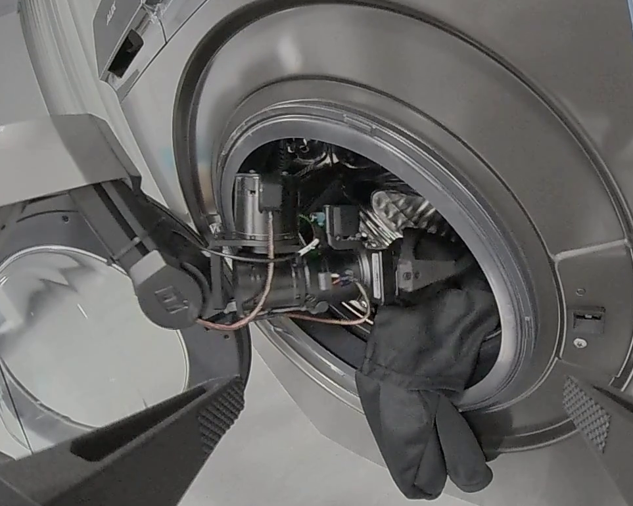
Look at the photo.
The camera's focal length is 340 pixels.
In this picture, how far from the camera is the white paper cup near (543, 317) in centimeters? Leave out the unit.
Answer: Not in frame.
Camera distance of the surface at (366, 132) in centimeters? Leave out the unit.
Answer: 18.4
